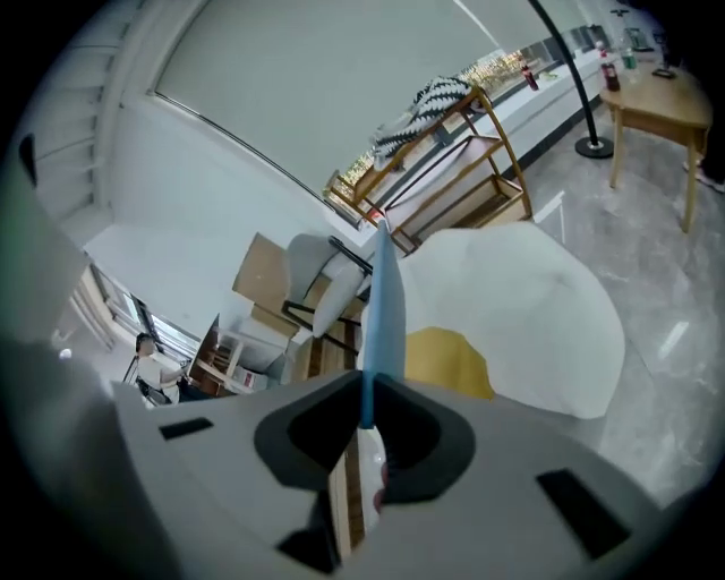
Work out how far the spot at (445,176) is from the camera's viewpoint. Answer in centimetres.
Around 64.5 cm
How far do you reckon the spot at (270,339) is from the spot at (449,218), in centimetres?
Around 190.2 cm
Which is the far one, the spot at (288,341) or the spot at (373,242)?
The spot at (288,341)
In this picture, how far from the camera is the spot at (372,133), in centimetres?
Around 84.1 cm
